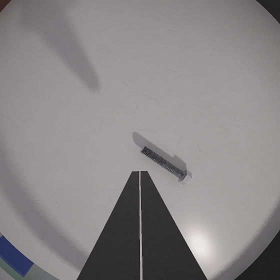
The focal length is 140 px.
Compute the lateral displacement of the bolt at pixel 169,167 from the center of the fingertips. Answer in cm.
3.4 to the right

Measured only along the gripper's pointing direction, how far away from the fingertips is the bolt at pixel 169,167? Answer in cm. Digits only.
4.5

